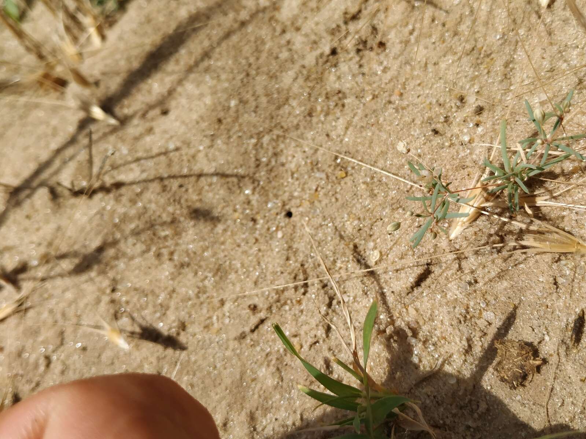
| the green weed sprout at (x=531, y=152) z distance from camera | 123 millimeters. |
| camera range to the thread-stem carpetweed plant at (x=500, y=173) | 125 millimeters. |
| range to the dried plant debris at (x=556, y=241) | 126 millimeters. |
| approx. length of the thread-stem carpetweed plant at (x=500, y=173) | 44 millimeters. |
